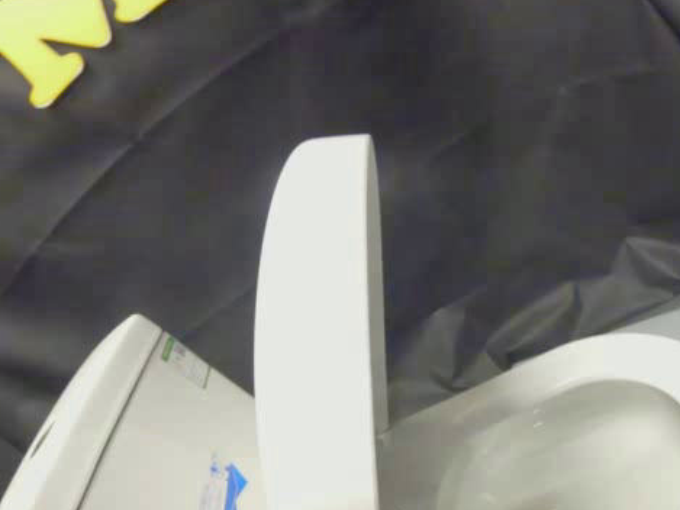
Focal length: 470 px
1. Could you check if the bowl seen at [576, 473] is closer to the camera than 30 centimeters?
No.
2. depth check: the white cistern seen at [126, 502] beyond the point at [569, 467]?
No.
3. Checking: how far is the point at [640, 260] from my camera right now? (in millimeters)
991 millimeters.
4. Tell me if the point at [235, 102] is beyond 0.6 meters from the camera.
Yes.
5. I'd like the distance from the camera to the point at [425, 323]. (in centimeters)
105.2 centimeters.
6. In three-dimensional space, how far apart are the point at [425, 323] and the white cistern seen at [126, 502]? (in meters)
0.843 meters.
